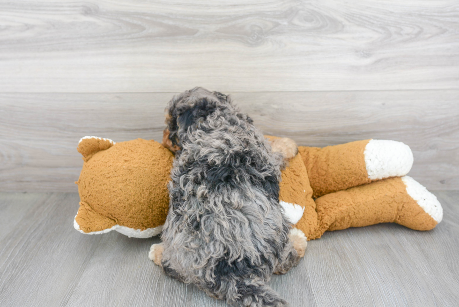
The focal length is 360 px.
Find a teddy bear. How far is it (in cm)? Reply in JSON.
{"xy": [301, 186], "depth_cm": 60.7}
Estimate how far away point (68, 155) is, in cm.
74.8
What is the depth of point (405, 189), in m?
0.62
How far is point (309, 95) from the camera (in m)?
0.69
